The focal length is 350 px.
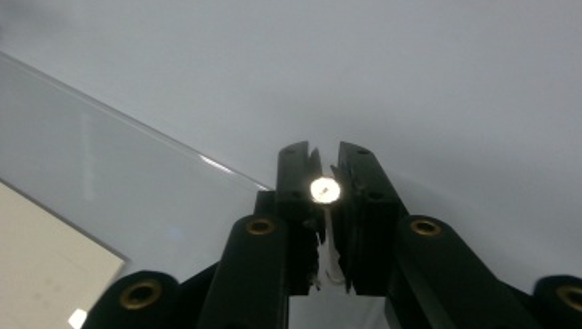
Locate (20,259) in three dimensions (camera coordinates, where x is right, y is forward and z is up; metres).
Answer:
(-0.120, 0.153, -0.042)

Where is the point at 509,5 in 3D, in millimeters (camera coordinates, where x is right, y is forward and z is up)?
(108, 171, 79)

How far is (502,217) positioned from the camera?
12.2 centimetres

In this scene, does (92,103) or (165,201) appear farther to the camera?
(92,103)

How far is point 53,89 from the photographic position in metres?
0.211

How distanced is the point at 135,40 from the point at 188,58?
0.159 ft

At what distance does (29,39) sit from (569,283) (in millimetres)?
324

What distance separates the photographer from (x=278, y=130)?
0.161 metres

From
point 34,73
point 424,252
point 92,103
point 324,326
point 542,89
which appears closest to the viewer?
point 424,252

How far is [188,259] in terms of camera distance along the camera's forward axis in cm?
13.8

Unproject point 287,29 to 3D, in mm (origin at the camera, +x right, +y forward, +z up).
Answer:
(-2, 195, 76)

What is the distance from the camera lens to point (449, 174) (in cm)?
13.3

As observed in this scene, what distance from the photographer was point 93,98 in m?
0.199

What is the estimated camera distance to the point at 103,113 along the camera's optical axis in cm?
19.1

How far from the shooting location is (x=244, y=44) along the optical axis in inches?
7.73

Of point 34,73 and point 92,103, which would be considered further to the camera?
point 34,73

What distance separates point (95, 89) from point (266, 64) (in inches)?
4.12

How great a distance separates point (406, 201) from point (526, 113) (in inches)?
2.47

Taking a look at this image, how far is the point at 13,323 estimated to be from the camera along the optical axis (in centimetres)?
13.9

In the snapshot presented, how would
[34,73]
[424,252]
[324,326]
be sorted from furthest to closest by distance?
[34,73] → [324,326] → [424,252]

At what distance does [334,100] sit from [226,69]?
65 mm

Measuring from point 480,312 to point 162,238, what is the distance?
0.123 meters
